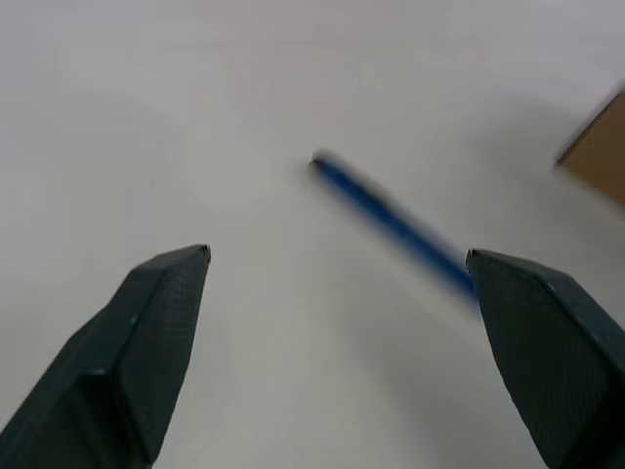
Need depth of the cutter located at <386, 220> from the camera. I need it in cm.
Approx. 20.7 cm
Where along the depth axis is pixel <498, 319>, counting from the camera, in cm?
Approx. 8.5 cm
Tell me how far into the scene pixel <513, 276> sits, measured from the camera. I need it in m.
Approx. 0.080 m
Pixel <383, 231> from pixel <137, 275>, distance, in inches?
Approx. 5.9 in
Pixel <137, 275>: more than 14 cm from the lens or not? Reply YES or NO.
NO
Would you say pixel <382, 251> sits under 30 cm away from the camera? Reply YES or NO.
YES
